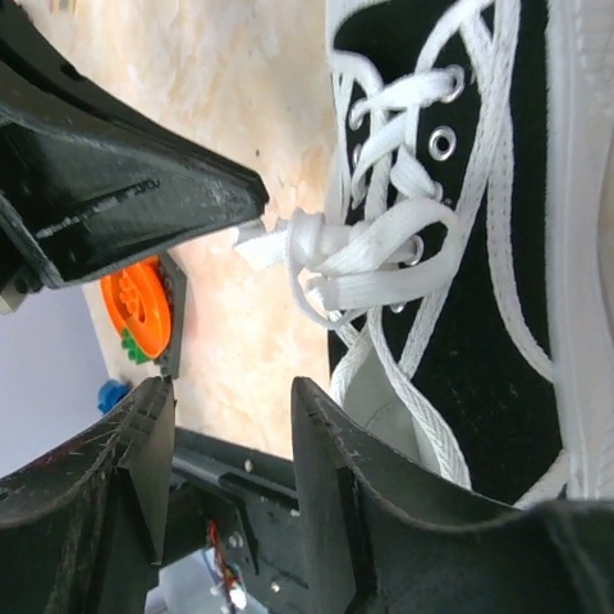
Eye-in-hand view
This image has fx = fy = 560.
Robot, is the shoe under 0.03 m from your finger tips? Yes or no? no
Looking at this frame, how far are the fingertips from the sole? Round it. 0.12 m
